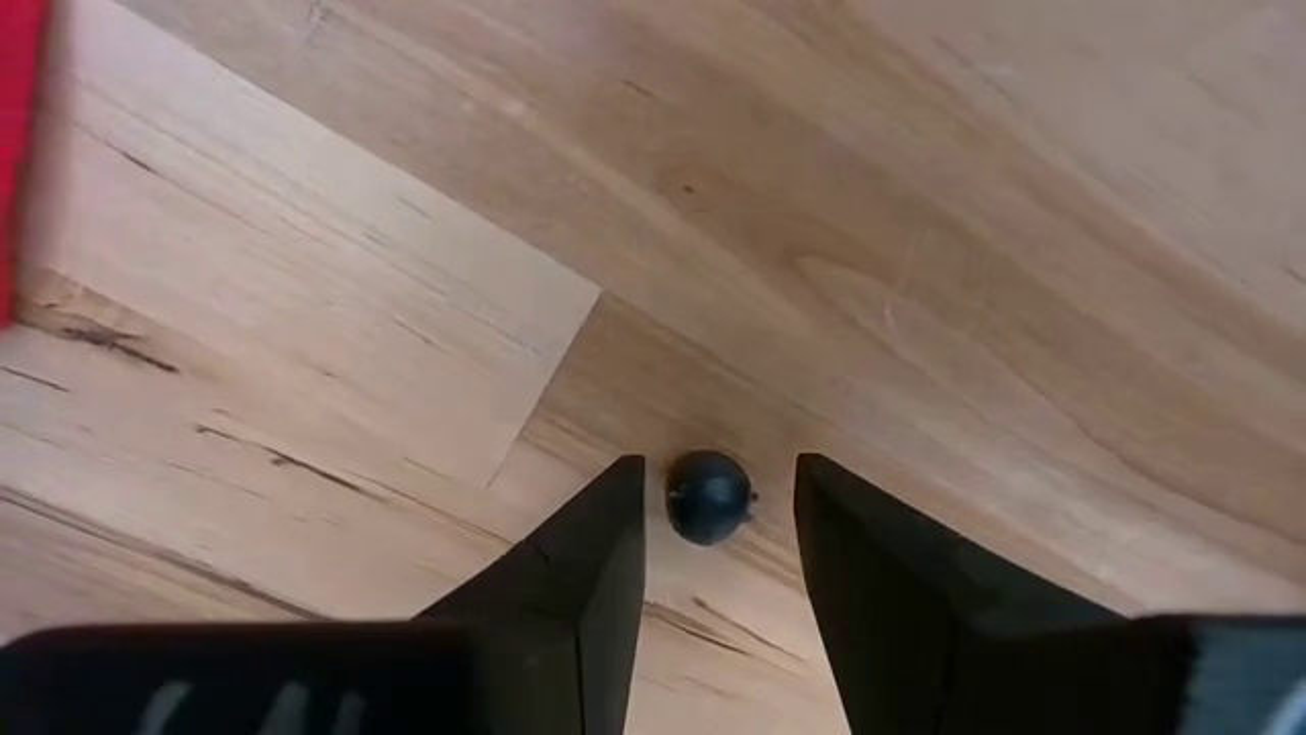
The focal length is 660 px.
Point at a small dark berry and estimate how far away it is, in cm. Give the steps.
Position in the image: (711, 497)
Opposite edges: (711, 450), (711, 546)
Size in pixels = 546 - 450 = 96 px
Actual size ≈ 1.7 cm
Distance = focal length × actual size / size in pixels = 660 × 1.7 / 96 = 11.7 cm
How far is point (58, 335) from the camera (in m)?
0.111
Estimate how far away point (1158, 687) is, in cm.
3.7
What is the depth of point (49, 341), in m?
0.112
